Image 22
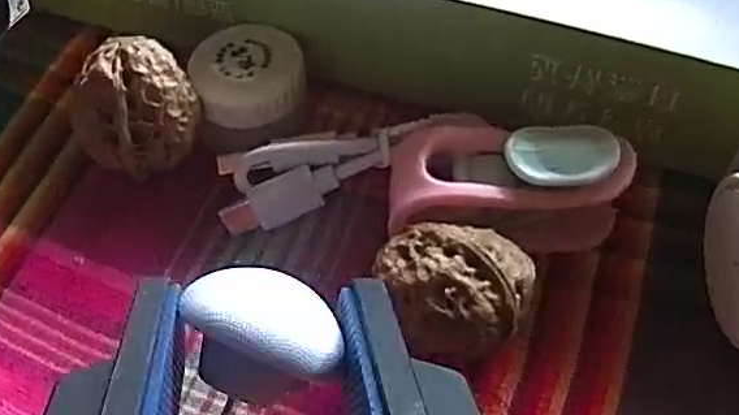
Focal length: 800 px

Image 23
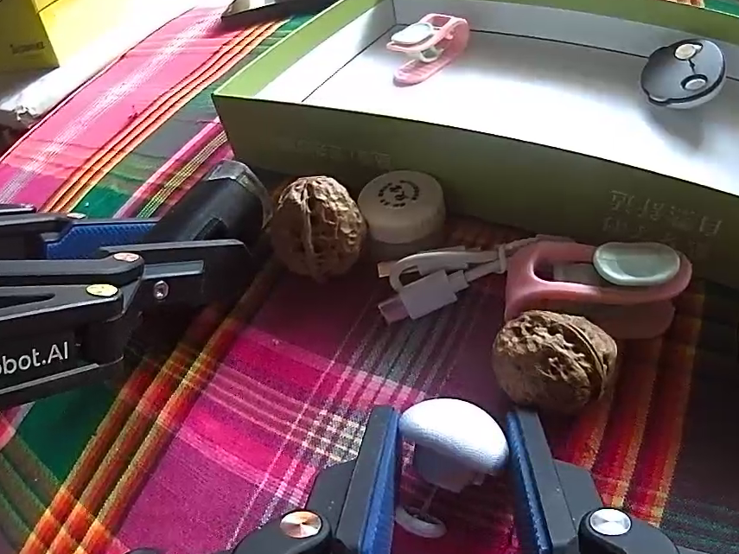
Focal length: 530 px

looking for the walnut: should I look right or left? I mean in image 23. right
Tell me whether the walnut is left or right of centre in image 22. left
